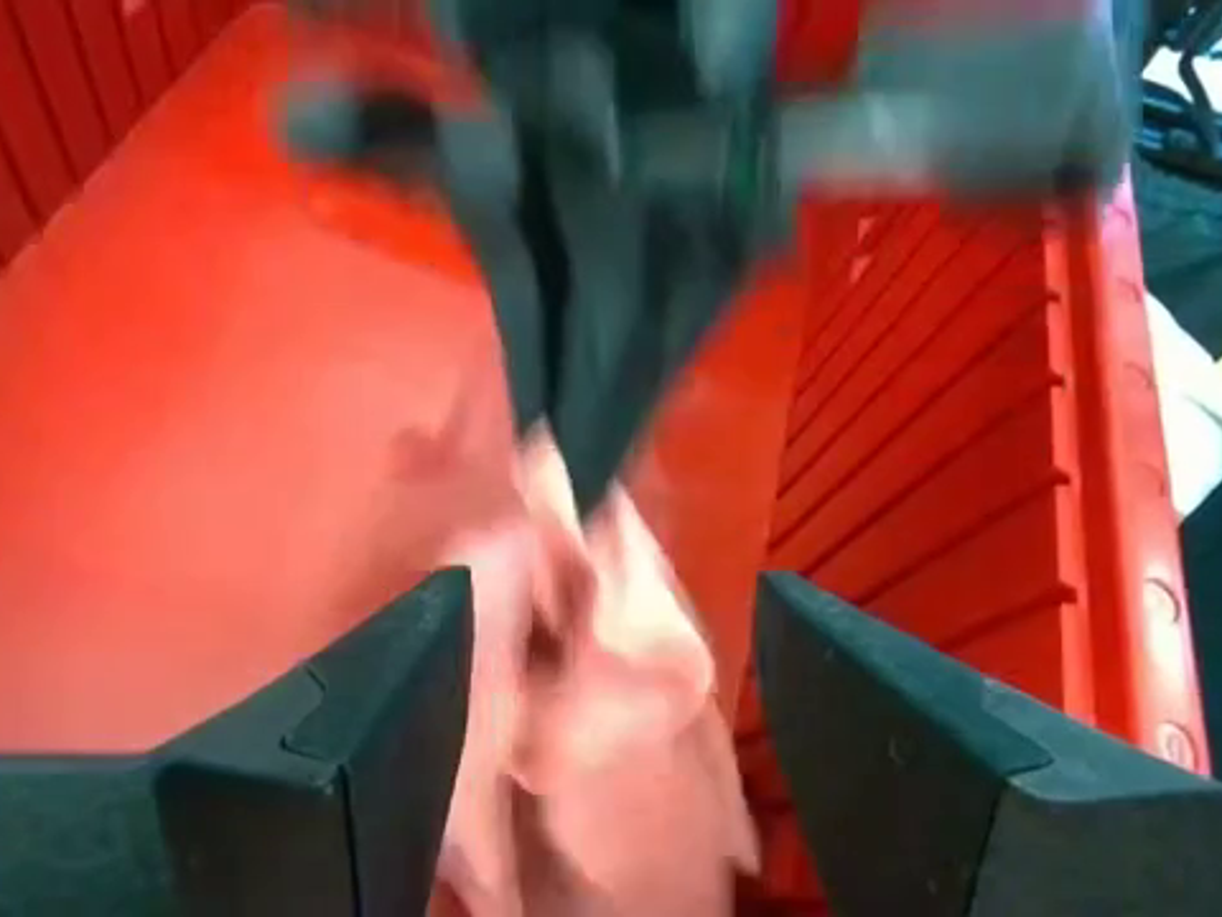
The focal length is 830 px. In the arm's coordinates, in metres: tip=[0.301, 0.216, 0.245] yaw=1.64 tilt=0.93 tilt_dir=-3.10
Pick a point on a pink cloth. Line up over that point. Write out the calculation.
Pink cloth: at (596, 818)
Going straight down, the gripper lands at: (558, 819)
Offset right in the image ≈ 0.012 m
Offset up in the image ≈ 0.001 m
Image right, in the arm's axes = (cos(yaw), sin(yaw)) = (cos(1.64), sin(1.64)) = (-0.069, 0.998)
Image up, in the arm's axes = (-sin(yaw), cos(yaw)) = (-0.998, -0.069)
Move = offset right × image right + offset up × image up = 0.012 × (-0.069, 0.998) + 0.001 × (-0.998, -0.069) = (-0.002, 0.012) m
New position = tip + move = (0.301, 0.216) + (-0.002, 0.012) = (0.299, 0.228) m
Distance to move = √((-0.002)² + 0.012²) = 0.012 m
Already lined up (within 0.02 m)? 0.012 < 0.02, so yes
